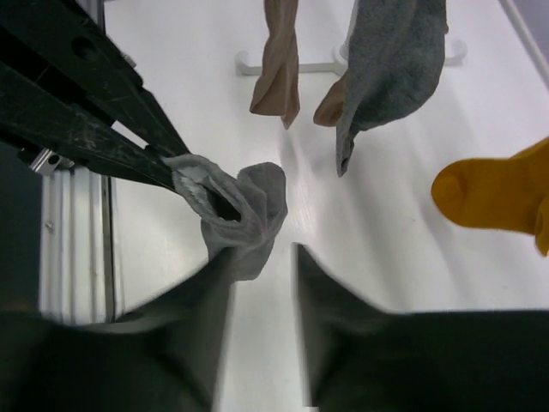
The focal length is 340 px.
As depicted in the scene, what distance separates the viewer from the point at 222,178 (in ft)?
0.49

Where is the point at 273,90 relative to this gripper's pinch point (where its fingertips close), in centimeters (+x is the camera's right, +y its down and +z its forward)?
(0.2, -12.5, 15.4)

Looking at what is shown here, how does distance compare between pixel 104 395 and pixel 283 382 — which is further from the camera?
pixel 283 382

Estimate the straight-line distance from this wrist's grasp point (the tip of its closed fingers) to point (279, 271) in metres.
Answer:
0.32

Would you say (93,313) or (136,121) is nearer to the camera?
(93,313)

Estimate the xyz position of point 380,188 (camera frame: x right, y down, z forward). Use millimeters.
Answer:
(151, -29, 490)

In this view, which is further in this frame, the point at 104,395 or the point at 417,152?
the point at 417,152

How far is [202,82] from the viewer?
55.8 cm

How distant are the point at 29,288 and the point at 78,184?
0.16 meters

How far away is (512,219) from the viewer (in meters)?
0.32

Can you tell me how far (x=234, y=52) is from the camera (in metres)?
0.57

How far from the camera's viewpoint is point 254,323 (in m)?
0.44

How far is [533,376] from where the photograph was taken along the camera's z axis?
0.04 metres

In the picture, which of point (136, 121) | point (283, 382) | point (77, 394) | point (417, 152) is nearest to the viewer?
point (77, 394)

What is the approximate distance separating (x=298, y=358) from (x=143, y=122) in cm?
36.8

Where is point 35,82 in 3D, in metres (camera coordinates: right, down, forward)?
(-0.096, -0.050, 0.133)

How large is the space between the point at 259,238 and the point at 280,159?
357 mm

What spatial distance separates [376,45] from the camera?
210 mm

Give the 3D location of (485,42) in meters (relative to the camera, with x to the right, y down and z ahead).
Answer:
(0.352, -0.278, 0.562)

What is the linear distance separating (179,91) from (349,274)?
1.733ft

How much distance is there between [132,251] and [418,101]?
1.323ft

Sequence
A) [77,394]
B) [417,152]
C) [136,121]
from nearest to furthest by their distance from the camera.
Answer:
[77,394]
[136,121]
[417,152]

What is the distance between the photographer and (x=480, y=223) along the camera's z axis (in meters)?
0.37

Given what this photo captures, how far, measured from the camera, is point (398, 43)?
22.2 cm

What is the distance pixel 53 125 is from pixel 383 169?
1.446 ft

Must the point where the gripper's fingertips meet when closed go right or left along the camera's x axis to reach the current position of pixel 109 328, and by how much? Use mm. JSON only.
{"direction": "left", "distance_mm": 28}

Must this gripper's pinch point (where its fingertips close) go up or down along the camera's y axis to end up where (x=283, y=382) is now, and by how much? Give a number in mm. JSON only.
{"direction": "down", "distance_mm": 196}
